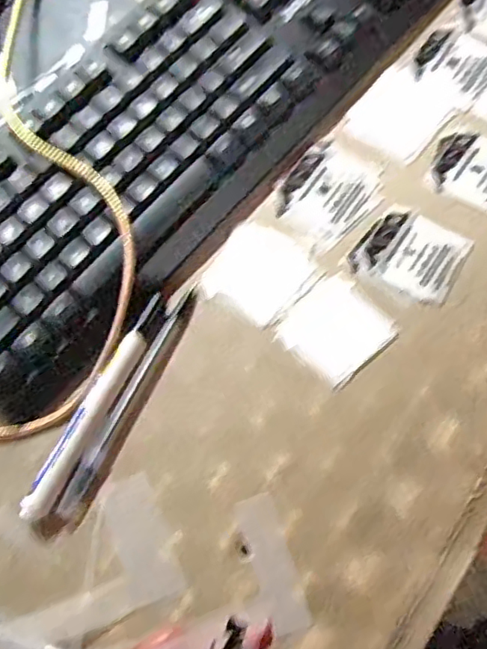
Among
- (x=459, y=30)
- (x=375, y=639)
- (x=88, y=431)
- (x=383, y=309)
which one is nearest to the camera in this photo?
(x=375, y=639)

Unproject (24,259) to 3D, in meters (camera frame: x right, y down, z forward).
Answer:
(-0.126, -0.035, 0.346)

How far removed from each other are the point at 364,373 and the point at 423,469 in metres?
0.064

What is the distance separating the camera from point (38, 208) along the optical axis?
1.172 ft

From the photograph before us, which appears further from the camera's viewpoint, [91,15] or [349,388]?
[91,15]

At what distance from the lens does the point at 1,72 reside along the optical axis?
424 millimetres

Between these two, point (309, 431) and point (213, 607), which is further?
point (309, 431)

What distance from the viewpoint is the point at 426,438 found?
1.049ft

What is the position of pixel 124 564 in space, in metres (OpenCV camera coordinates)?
(-0.063, 0.128, 0.296)

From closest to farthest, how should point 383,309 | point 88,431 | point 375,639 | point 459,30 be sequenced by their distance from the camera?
point 375,639
point 88,431
point 383,309
point 459,30

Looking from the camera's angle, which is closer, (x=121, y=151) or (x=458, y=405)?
(x=458, y=405)

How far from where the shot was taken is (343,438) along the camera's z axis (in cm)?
32.4

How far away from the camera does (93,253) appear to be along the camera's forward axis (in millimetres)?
347

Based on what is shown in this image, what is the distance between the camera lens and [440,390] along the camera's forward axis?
0.334m

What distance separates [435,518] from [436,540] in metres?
0.012

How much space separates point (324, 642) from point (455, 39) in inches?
16.08

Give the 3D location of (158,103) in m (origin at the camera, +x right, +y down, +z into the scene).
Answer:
(-0.053, -0.133, 0.388)

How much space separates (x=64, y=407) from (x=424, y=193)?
262mm

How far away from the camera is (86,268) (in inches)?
13.56

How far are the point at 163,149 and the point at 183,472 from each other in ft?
0.644

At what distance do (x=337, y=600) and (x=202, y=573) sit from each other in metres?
0.071

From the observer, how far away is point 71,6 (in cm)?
45.3

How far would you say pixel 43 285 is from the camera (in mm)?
340
